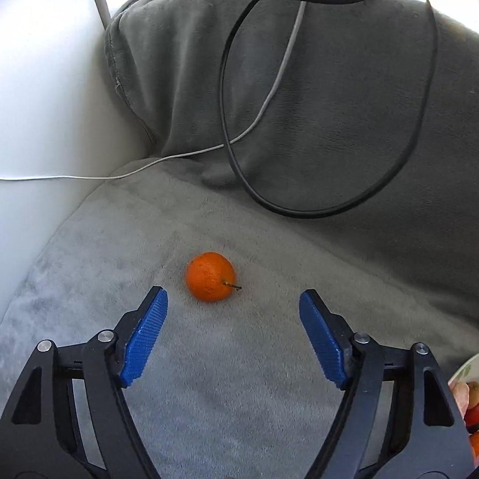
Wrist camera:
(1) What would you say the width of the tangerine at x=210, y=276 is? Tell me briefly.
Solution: 3.5 centimetres or so.
